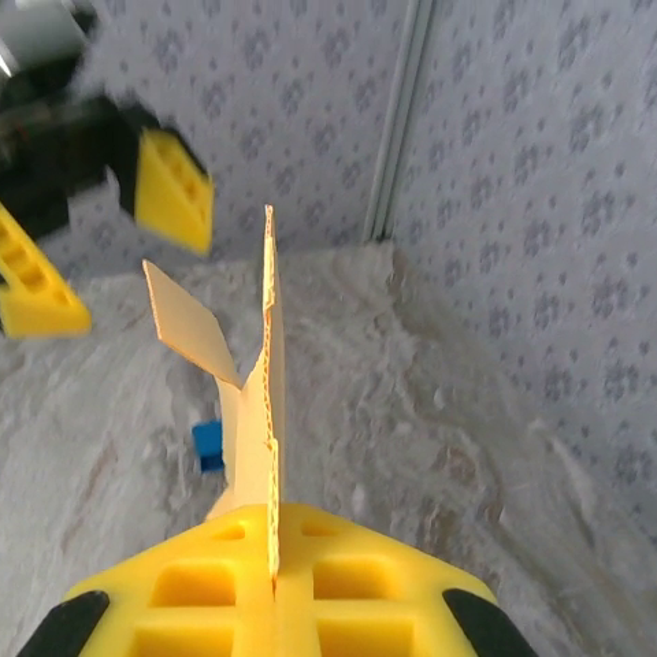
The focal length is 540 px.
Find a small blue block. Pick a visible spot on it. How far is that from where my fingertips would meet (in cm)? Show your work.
Where the fingertips would meet: pixel (274, 531), depth ≈ 9.3 cm
Small blue block: pixel (207, 434), depth ≈ 54.8 cm
Forward = object depth - fingertip depth = 54.8 - 9.3 = 45.5 cm
Right of the fingertips ≈ -6.4 cm
Down from the fingertips ≈ 7.3 cm
Straight-line distance = √(forward² + right² + down²) = √(45.5² + (-6.4)² + 7.3²) = 46.5 cm
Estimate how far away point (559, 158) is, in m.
0.580
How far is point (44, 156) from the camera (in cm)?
26.2
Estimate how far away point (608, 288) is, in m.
0.543
